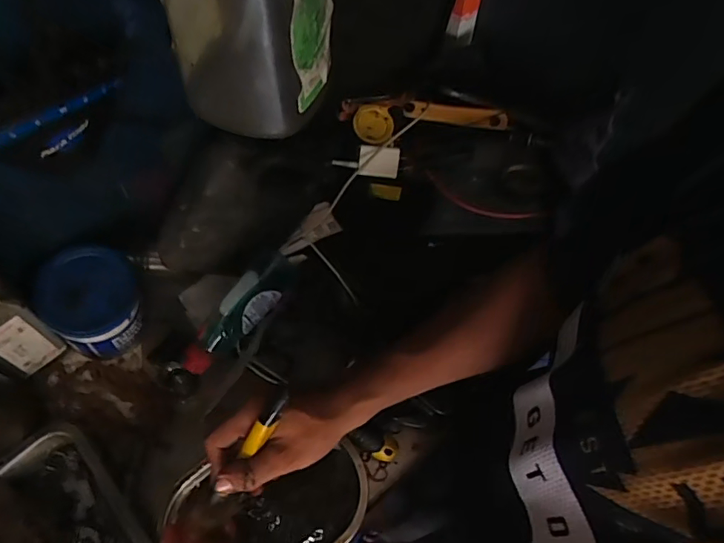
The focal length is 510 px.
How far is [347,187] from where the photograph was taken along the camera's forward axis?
642mm

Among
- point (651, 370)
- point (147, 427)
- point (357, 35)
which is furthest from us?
point (357, 35)

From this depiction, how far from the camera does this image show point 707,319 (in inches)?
9.09

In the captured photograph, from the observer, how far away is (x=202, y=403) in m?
0.577

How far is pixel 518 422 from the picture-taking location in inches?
14.82

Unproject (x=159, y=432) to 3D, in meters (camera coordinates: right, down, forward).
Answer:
(-0.232, 0.183, 0.550)

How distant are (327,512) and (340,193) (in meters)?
0.373

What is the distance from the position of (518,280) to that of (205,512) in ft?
1.123

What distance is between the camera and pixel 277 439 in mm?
405

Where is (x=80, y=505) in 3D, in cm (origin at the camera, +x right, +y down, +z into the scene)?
(-29.4, 24.4, 48.8)

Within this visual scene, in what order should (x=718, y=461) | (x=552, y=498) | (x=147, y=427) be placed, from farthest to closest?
(x=147, y=427) > (x=552, y=498) > (x=718, y=461)

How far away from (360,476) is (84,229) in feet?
1.397

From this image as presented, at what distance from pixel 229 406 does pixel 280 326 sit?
0.371 ft

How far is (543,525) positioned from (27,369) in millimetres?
540

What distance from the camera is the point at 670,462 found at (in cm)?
22.8

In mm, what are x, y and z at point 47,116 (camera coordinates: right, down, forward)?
(-241, -118, 382)

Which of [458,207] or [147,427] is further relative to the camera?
[458,207]

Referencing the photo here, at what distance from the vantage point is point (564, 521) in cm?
31.8

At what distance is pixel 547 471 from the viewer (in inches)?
12.73

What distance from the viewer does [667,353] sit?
0.242 m

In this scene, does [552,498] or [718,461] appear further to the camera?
[552,498]

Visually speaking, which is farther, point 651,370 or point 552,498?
point 552,498

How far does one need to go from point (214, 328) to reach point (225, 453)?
0.611 ft
